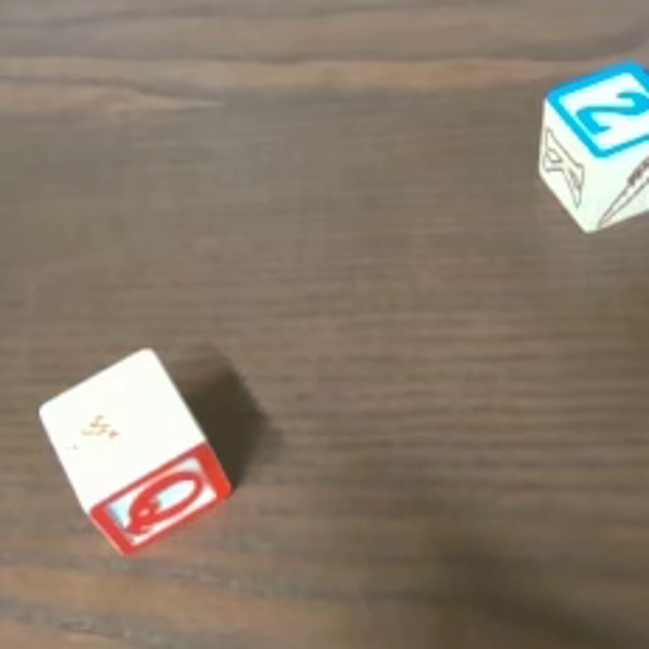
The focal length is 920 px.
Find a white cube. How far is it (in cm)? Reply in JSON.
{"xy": [616, 133], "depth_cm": 23.8}
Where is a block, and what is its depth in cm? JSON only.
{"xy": [136, 453], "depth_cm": 20.4}
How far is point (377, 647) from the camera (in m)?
0.199
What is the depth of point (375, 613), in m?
0.204
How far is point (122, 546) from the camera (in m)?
0.215
